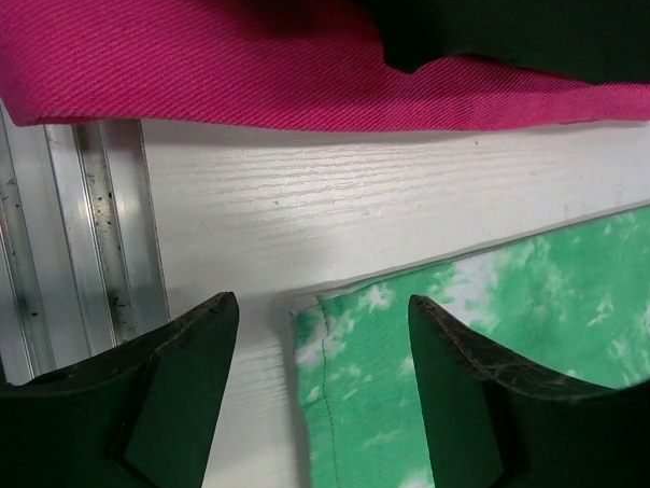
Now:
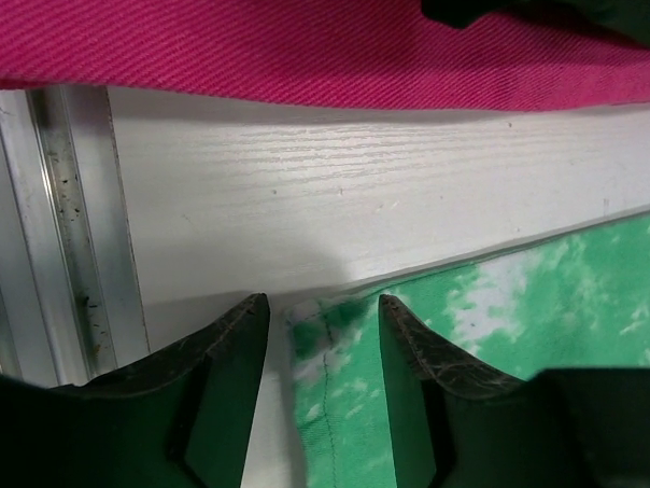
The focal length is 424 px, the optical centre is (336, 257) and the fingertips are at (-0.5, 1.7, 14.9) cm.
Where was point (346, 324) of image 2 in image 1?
[341, 315]
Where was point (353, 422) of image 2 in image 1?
[349, 404]
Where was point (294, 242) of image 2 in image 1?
[293, 245]
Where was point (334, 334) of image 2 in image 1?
[330, 323]
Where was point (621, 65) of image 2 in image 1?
[559, 91]
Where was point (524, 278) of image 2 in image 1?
[496, 275]
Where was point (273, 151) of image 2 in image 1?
[275, 169]
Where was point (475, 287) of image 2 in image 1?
[452, 283]
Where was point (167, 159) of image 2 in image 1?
[188, 177]
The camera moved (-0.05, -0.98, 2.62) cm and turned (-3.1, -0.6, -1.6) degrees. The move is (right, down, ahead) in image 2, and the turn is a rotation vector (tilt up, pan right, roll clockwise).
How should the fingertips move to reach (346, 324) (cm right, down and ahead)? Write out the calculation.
Same point in image 1: (341, 315)
Lens distortion: small
With the camera's turn undone = (341, 315) rotated by (3.1, 0.6, 1.6) degrees = (344, 292)
Parallax in y = 292 - 324 = -32 px
Pixels from centre = 292 - 257 = 35 px
Depth = (focal length × move down - pixels from centre × move ahead) / parallax = (424 × (-0.98) - 35 × 2.62) / (-32) = (-415.52 - 91.7) / (-32) = -507.22 / (-32) = 15.9 cm
Right of the camera = (x - centre x) × depth / focal length = (346 - 336) × 15.9 / 424 = 0.4 cm
Down from the camera = (y - centre y) × depth / focal length = (324 - 257) × 15.9 / 424 = 2.5 cm
From the fingertips = (right, down, depth) - fingertips = (0.4, 2.5, 15.9) - (-0.5, 1.7, 14.9) = (0.9, 0.8, 1.0) cm
Between the fingers? maybe
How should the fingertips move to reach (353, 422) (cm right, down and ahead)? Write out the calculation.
Same point in image 1: (349, 404)
Lens distortion: small
With the camera's turn undone = (349, 404) rotated by (3.1, 0.6, 1.6) degrees = (349, 379)
Parallax in y = 379 - 422 = -43 px
Pixels from centre = 379 - 257 = 122 px
Depth = (focal length × move down - pixels from centre × move ahead) / parallax = (424 × (-0.98) - 122 × 2.62) / (-43) = (-415.52 - 319.64) / (-43) = -735.16 / (-43) = 17.1 cm
Right of the camera = (x - centre x) × depth / focal length = (353 - 336) × 17.1 / 424 = 0.7 cm
Down from the camera = (y - centre y) × depth / focal length = (422 - 257) × 17.1 / 424 = 6.7 cm
From the fingertips = (right, down, depth) - fingertips = (0.7, 6.7, 17.1) - (-0.5, 1.7, 14.9) = (1.2, 5.0, 2.2) cm
Between the fingers? no
